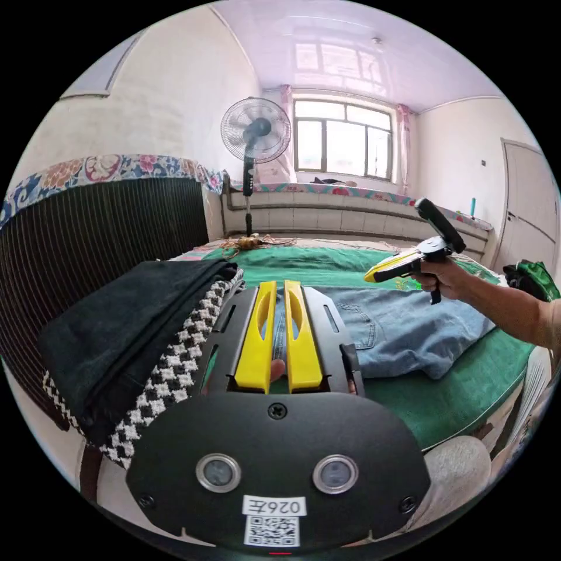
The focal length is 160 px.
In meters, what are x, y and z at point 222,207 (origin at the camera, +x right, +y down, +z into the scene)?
(-0.622, -0.799, 1.510)

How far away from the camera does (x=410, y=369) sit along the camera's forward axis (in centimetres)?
20.0

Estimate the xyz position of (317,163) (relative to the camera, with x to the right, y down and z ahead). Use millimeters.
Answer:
(678, -2442, 2717)

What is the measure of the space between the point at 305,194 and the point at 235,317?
1.61 metres

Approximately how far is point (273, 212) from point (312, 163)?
220.3cm

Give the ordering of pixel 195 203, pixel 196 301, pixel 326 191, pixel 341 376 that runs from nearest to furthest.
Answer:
pixel 341 376
pixel 196 301
pixel 195 203
pixel 326 191

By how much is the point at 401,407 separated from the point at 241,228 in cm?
176.7

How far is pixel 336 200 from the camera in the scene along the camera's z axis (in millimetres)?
1416

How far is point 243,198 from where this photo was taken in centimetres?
149.0

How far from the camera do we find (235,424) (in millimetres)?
41

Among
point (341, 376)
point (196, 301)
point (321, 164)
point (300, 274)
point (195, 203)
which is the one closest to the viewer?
point (341, 376)

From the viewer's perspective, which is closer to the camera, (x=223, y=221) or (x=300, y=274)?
(x=300, y=274)

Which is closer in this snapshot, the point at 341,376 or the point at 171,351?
the point at 341,376

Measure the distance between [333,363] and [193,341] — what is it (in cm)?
21.0

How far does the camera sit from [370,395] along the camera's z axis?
0.19 meters

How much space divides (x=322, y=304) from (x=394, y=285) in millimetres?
579

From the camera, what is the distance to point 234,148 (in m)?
0.90

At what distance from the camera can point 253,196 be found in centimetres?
144.7

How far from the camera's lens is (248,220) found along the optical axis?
131.2 cm

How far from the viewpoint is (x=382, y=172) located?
2.77 meters

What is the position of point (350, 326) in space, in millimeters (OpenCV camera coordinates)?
(153, 91, 347)

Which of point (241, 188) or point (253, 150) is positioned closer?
point (253, 150)

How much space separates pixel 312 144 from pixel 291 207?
233.5 centimetres
